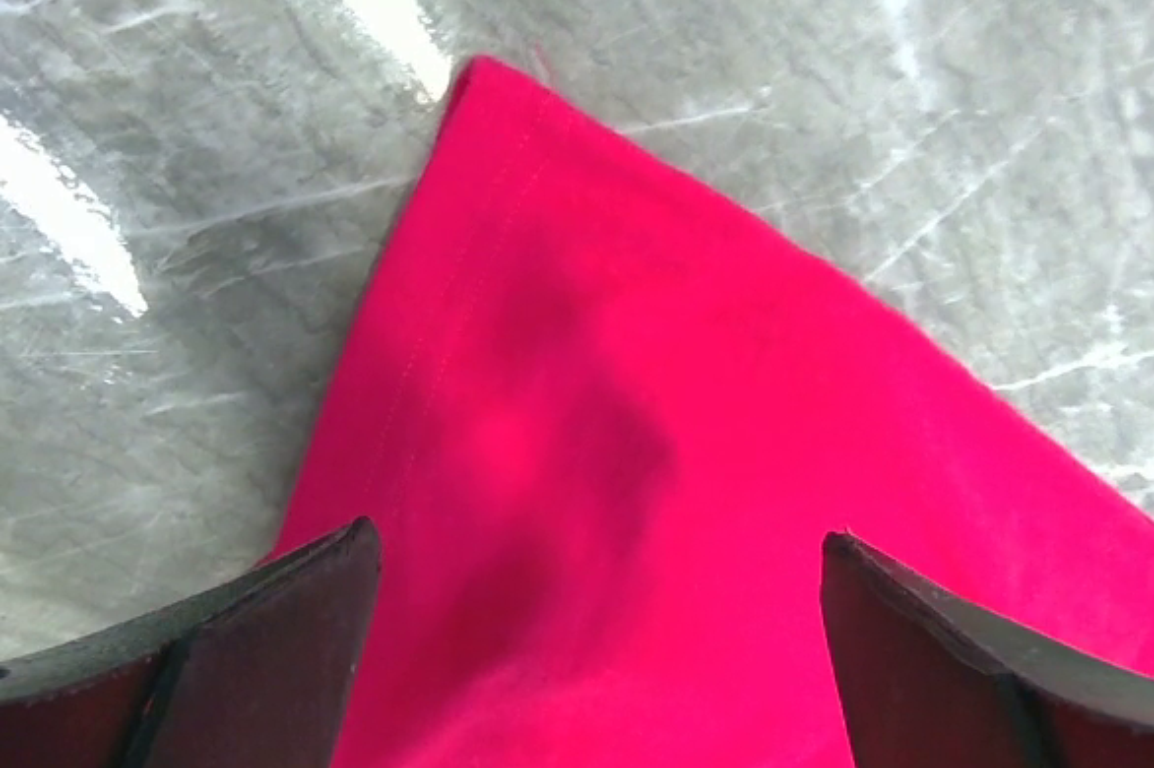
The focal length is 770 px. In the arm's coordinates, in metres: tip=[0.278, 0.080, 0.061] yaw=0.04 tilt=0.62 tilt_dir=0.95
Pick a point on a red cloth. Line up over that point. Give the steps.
Red cloth: at (611, 408)
Where the gripper would land: (526, 453)
Gap right in the image ≈ 0.022 m
Gap up in the image ≈ 0.009 m
Image right, in the arm's axes = (cos(yaw), sin(yaw)) = (cos(0.04), sin(0.04)) = (0.999, 0.040)
Image up, in the arm's axes = (-sin(yaw), cos(yaw)) = (-0.040, 0.999)
Move = gap right · image right + gap up · image up = 0.022 · (0.999, 0.040) + 0.009 · (-0.040, 0.999) = (0.022, 0.010) m
Target = tip + move = (0.278, 0.080) + (0.022, 0.010) = (0.300, 0.090) m
Length of the move = √(0.022² + 0.010²) = 0.024 m
Lined up already (within 0.02 m)? 0.024 ≥ 0.02, so no
